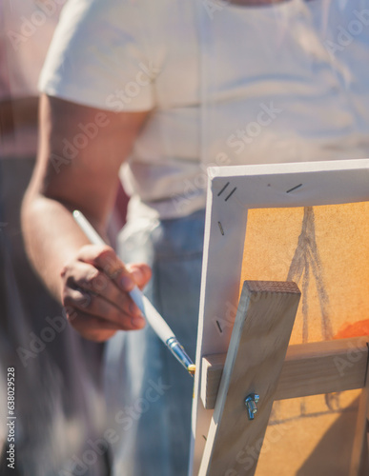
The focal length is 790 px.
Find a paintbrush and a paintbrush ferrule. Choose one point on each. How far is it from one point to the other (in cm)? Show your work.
Paintbrush: at (143, 304), depth ≈ 74.7 cm
Paintbrush ferrule: at (180, 354), depth ≈ 67.3 cm
Offset in the image plane ≈ 5.1 cm
Depth offset = 74.7 − 67.3 = 7.4 cm
Total distance = √(offset in the image plane² + depth offset²) = √(5.1² + 7.4²) = 9.0 cm
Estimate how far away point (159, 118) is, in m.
0.91
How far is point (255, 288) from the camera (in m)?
0.59
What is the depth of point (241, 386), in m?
0.61
